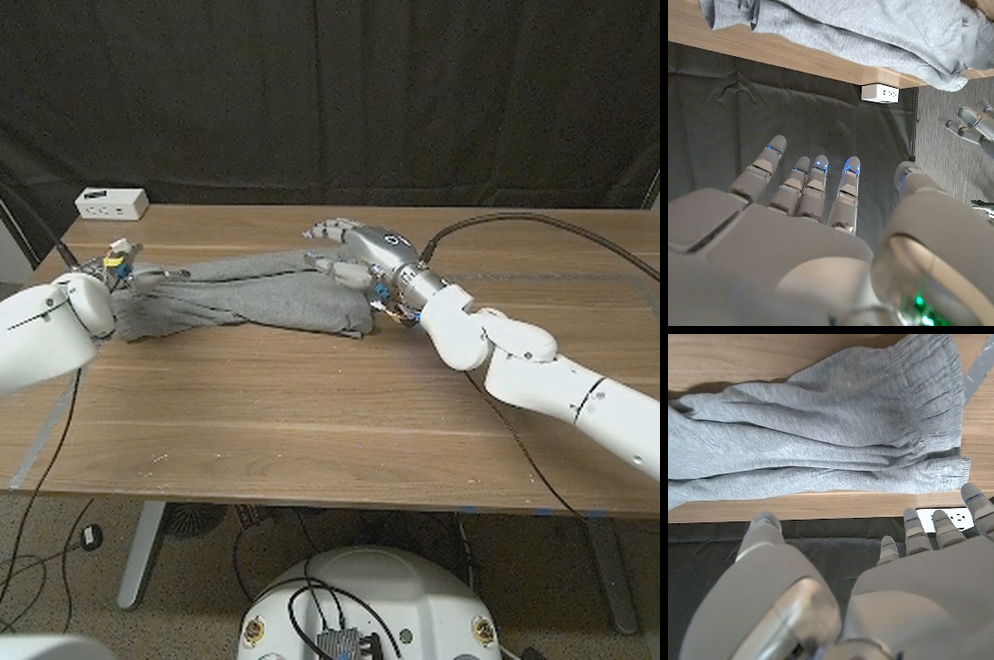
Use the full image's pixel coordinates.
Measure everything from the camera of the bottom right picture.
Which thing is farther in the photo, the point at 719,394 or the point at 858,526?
the point at 858,526

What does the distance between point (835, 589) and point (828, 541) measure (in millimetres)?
110

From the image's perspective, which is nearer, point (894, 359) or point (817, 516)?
point (894, 359)

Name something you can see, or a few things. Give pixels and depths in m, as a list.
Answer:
- shorts (815,434): 0.212 m

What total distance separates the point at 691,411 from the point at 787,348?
112 millimetres

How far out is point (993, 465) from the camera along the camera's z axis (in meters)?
0.286

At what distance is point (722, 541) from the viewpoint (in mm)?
554

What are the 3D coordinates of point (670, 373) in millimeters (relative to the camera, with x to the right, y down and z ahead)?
(-129, -92, 191)

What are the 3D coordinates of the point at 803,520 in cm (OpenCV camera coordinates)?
(-7.0, 6.0, 55.4)

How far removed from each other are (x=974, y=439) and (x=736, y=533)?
55.3 cm

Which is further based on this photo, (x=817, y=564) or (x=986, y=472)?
(x=817, y=564)

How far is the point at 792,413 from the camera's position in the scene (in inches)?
7.76

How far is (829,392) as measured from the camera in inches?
6.80

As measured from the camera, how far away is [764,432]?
0.705 feet

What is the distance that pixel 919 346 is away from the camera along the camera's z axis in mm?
128

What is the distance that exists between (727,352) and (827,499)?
284mm

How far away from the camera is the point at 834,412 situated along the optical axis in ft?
0.617

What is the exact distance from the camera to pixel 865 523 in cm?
53.4
